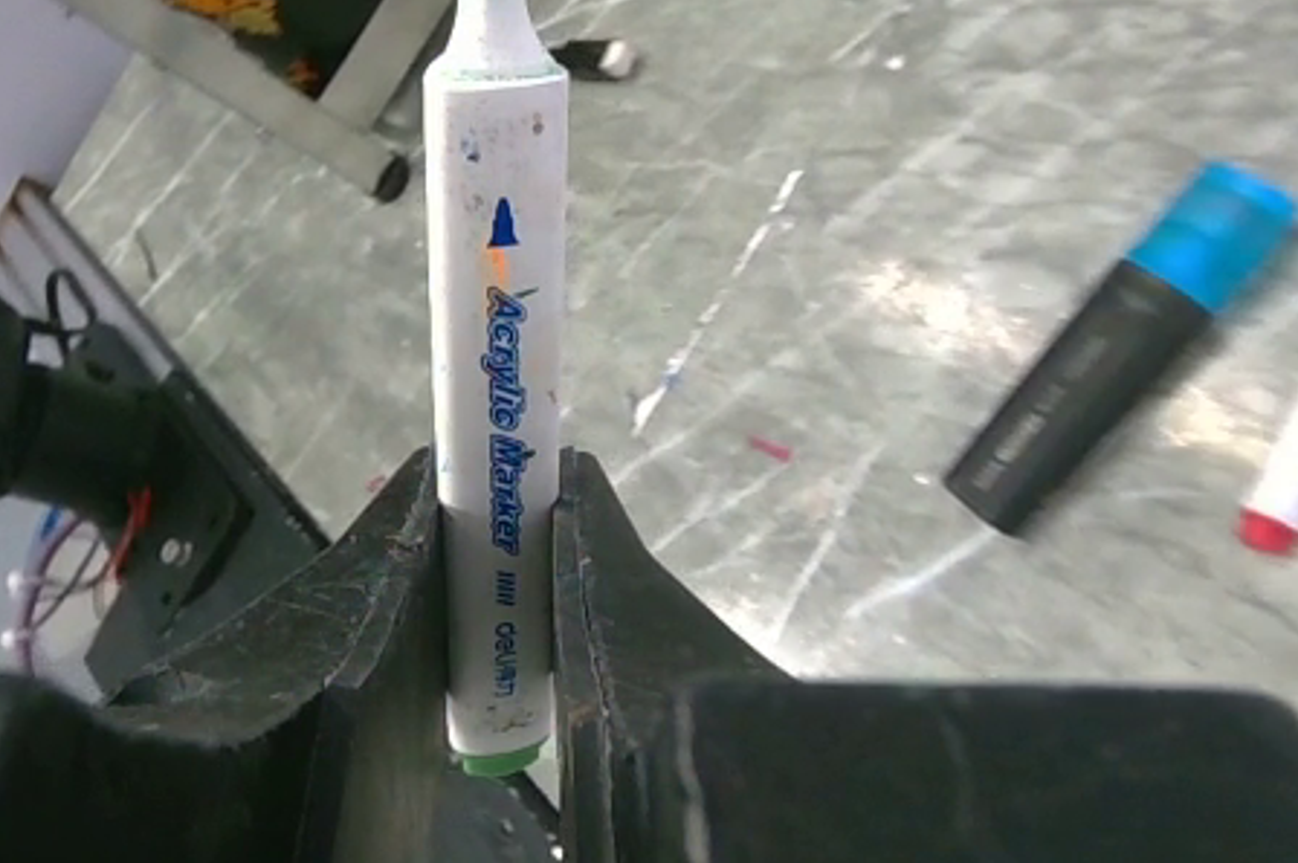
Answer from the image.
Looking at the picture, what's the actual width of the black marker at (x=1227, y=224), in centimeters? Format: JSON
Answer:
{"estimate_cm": 2.5}
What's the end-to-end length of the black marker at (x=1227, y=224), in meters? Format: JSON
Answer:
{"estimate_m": 0.105}
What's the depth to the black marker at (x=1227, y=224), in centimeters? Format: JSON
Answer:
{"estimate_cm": 27.1}
